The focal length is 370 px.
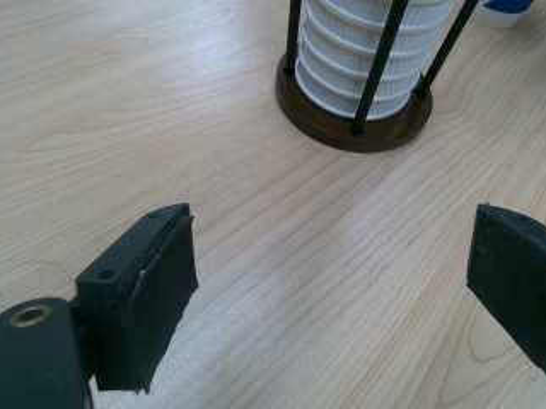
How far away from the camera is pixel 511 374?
163 mm

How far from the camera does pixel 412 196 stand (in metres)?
0.213

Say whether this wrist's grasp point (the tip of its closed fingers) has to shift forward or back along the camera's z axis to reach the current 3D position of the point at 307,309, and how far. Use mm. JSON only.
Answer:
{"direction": "forward", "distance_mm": 59}

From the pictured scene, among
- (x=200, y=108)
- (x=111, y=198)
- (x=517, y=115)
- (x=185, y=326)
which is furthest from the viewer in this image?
(x=517, y=115)

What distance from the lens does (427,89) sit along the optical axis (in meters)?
0.241

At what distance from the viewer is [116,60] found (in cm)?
25.3

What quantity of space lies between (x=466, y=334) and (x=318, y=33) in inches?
6.78

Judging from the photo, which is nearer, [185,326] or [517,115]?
[185,326]

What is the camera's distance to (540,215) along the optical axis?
0.214 meters

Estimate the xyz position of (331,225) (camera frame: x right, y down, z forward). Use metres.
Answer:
(0.032, 0.011, 0.197)

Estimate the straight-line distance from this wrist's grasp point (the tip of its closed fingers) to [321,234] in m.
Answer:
0.083

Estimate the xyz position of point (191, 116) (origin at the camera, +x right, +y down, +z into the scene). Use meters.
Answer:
(-0.050, -0.054, 0.231)

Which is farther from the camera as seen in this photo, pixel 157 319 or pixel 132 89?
pixel 132 89

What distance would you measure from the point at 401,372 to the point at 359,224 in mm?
76

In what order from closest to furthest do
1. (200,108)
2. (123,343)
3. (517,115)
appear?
(123,343), (200,108), (517,115)

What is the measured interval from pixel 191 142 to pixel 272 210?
6.5 centimetres

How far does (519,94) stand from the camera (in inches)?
10.86

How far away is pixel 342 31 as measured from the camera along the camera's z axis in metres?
0.186

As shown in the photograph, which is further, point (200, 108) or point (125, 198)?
point (200, 108)

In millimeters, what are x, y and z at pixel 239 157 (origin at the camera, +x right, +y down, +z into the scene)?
(-19, -27, 217)

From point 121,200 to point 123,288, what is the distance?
0.141m

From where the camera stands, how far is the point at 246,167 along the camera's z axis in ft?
0.701

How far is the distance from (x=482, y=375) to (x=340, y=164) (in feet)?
0.426

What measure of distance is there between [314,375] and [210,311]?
5.3 centimetres

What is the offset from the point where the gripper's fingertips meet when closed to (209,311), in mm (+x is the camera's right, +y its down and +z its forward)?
(-44, 40, 55)

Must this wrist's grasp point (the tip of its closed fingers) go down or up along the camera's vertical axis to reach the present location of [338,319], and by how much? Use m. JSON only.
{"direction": "down", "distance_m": 0.046}

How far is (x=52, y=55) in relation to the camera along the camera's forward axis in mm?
250
